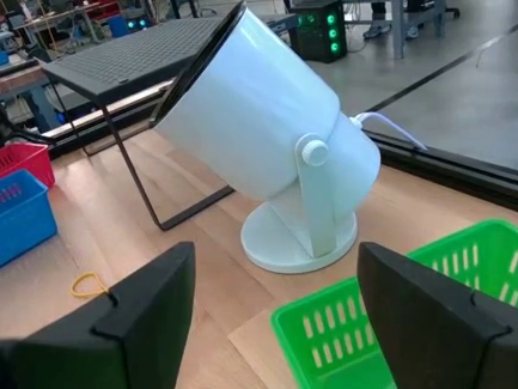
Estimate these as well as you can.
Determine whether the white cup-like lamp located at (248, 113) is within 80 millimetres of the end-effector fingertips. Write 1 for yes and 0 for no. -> 0
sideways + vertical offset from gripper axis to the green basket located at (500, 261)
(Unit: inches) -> right: 5.6 inches / down: 2.5 inches
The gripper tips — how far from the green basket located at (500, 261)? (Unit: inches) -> 7.5 inches
